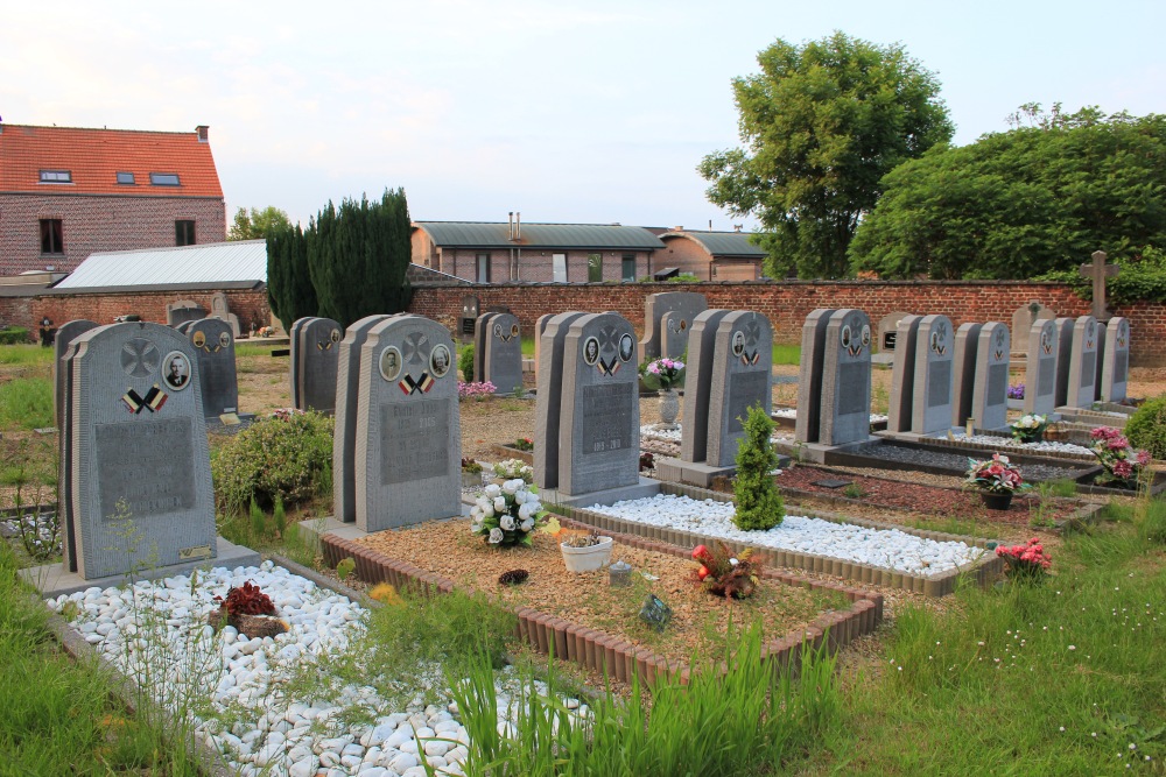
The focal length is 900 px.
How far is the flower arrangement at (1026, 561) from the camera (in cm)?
494.1
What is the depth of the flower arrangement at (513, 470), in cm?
643.0
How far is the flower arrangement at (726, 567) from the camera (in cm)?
454.7
